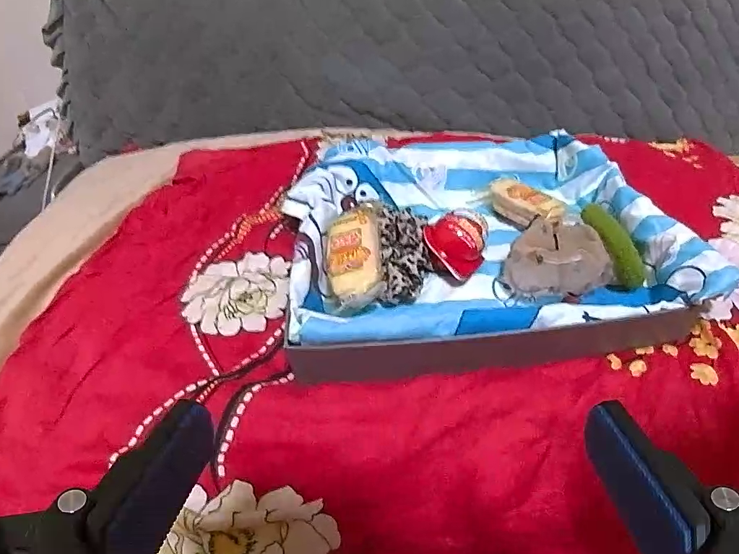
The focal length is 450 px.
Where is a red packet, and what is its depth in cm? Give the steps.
Location: (457, 242)
Opposite edges: (448, 212), (469, 277)
Apparent size = √((469 - 448)² + (277 - 212)²) = 68 px
Actual size ≈ 5.3 cm
Distance from the camera = focal length · actual size / apparent size = 450 · 5.3 / 68 = 35.1 cm
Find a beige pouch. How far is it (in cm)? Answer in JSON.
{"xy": [558, 256], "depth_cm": 32.4}
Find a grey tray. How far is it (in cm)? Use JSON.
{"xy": [482, 347], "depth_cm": 27.4}
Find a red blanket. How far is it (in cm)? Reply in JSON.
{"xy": [410, 502], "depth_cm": 21.7}
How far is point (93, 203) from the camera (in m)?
0.466
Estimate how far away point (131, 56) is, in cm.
56.2
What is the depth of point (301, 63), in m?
0.603
